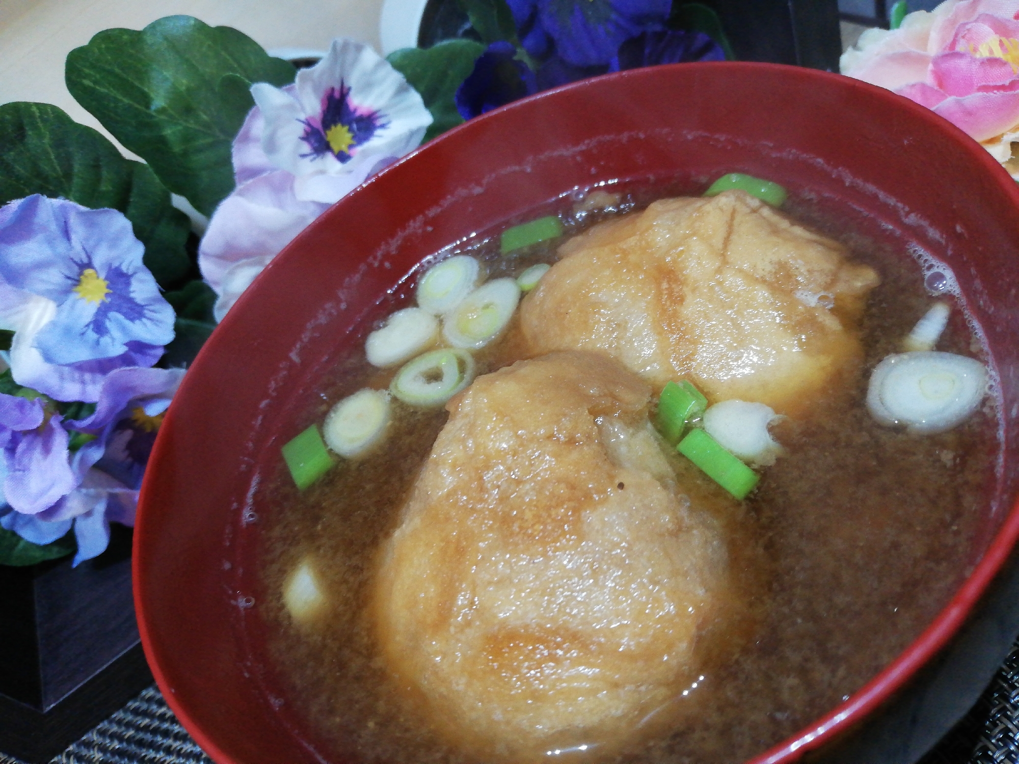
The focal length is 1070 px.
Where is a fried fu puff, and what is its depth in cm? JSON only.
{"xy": [707, 300], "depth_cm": 13.9}
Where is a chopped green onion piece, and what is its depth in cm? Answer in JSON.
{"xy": [433, 377], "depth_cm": 16.0}
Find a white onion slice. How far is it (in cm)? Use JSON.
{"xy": [926, 390], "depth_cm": 13.6}
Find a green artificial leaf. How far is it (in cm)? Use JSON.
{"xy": [174, 98], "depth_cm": 17.7}
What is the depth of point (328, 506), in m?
0.152
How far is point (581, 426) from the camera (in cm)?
12.9
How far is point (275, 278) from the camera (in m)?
0.157
